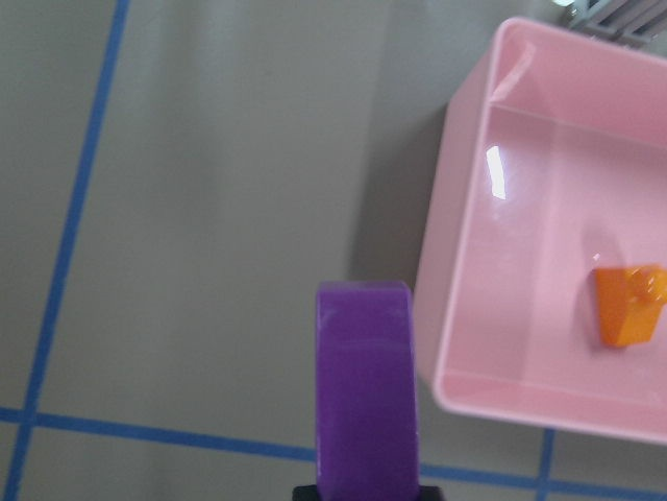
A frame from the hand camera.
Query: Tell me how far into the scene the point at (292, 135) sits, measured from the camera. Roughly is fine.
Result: 0.39 m
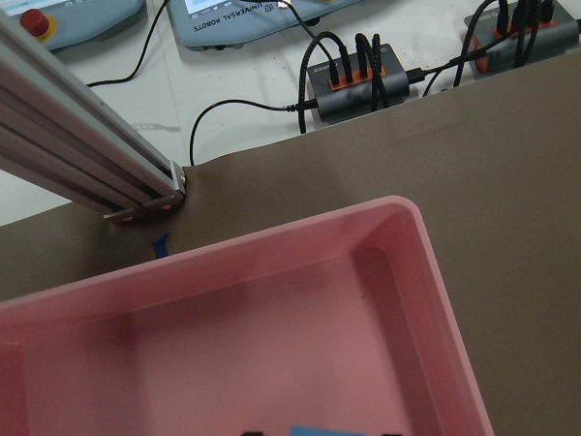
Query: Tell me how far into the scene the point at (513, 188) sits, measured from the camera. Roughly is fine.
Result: 0.34 m
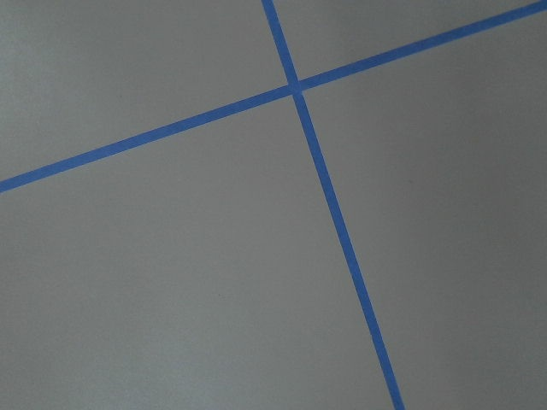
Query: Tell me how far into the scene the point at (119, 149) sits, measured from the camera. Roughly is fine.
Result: 0.38 m
